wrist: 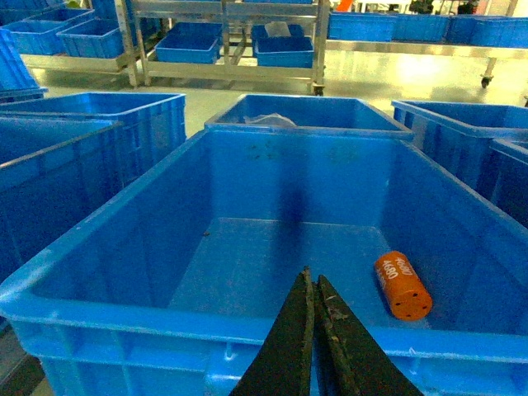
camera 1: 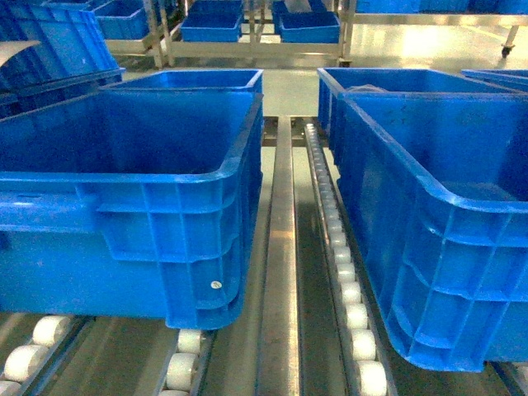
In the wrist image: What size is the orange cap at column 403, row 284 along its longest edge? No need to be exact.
3 inches
